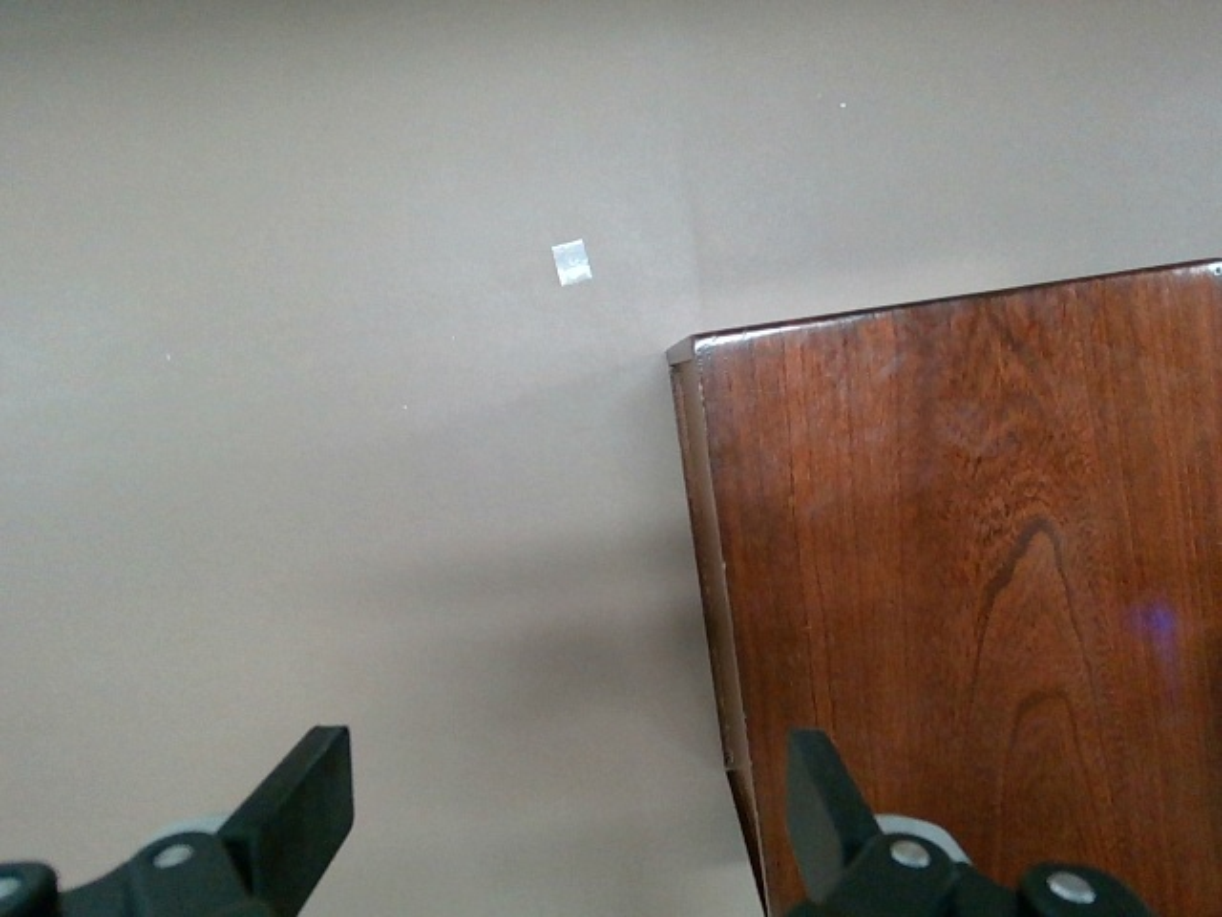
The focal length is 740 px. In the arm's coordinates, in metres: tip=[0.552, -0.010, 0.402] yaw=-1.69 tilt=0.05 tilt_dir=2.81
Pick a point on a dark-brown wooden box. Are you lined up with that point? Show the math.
Dark-brown wooden box: pixel (957, 497)
Spot straight below the gripper: (609, 474)
Offset right in the image ≈ 0.174 m
Offset up in the image ≈ 0.017 m (as if seen from straight overhead; perspective puts the point's pixel below the landing spot)
Image right, in the arm's axes = (cos(yaw), sin(yaw)) = (cos(-1.69), sin(-1.69)) = (-0.119, -0.993)
Image up, in the arm's axes = (-sin(yaw), cos(yaw)) = (0.993, -0.119)
Move = offset right × image right + offset up × image up = 0.174 × (-0.119, -0.993) + 0.017 × (0.993, -0.119) = (-0.004, -0.175) m
Target = tip + move = (0.552, -0.010) + (-0.004, -0.175) = (0.548, -0.185) m
Distance to move = √((-0.004)² + (-0.175)²) = 0.175 m
Lined up (within 0.02 m)? 0.175 ≥ 0.02, so no
